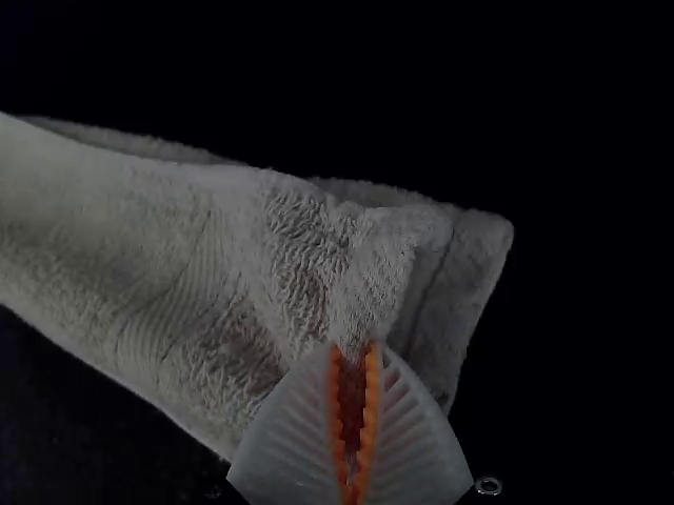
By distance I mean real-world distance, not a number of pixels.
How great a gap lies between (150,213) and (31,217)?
5.1cm

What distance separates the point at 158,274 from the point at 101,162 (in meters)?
0.048

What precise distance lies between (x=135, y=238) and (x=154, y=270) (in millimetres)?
13

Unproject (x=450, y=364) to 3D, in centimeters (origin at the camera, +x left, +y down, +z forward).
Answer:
(-2.6, 2.5, 14.0)

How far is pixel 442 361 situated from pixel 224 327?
5.5cm

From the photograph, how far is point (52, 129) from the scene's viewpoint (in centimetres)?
18.5

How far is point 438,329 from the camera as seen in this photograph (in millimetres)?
139

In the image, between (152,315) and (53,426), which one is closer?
(152,315)

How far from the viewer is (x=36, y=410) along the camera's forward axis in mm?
243

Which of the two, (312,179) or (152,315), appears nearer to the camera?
(152,315)

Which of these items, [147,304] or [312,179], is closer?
[147,304]

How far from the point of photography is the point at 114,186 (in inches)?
6.63

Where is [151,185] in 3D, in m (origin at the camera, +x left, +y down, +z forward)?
(0.058, -0.023, 0.164)

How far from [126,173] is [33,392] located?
0.150m

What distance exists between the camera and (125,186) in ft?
0.548

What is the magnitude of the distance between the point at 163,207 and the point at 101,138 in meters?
0.047

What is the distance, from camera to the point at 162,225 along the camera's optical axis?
0.160 meters

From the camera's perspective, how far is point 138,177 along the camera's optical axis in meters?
0.166

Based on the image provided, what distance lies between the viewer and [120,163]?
17.0 cm

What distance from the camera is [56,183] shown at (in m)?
0.175

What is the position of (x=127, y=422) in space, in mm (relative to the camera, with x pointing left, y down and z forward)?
(90, 66, 219)
